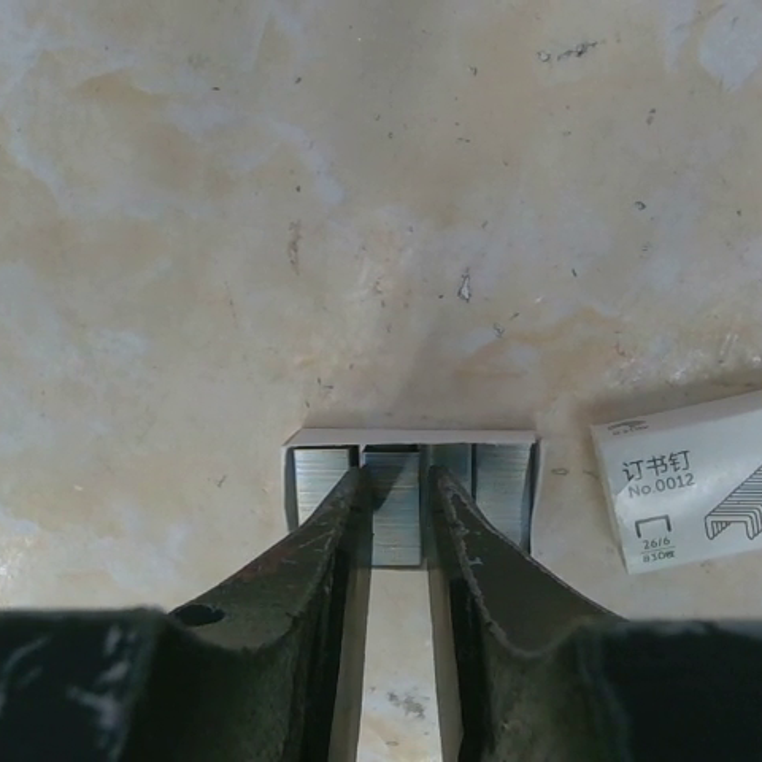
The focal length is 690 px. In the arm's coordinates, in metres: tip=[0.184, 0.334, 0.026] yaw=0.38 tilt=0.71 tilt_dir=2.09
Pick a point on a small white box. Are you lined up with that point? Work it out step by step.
Small white box: pixel (751, 472)
Going straight down, the gripper lands at: (402, 475)
Gap right in the image ~ 0.071 m
Gap up in the image ~ 0.006 m
Image right, in the arm's axes = (cos(yaw), sin(yaw)) = (cos(0.38), sin(0.38)) = (0.929, 0.371)
Image up, in the arm's axes = (-sin(yaw), cos(yaw)) = (-0.371, 0.929)
Move = gap right * image right + gap up * image up = 0.071 * (0.929, 0.371) + 0.006 * (-0.371, 0.929) = (0.064, 0.032) m
New position = tip + move = (0.184, 0.334) + (0.064, 0.032) = (0.248, 0.366) m
Distance to move = sqrt(0.064**2 + 0.032**2) = 0.072 m
Lined up (within 0.02 m)? 0.072 >= 0.02, so no
